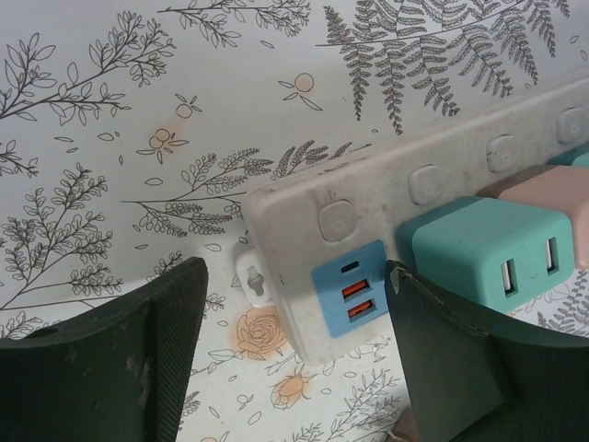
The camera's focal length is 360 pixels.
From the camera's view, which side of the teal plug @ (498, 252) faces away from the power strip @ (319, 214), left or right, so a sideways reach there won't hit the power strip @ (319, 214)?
Right.
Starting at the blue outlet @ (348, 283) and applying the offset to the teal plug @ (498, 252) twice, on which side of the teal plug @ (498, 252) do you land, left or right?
Right.
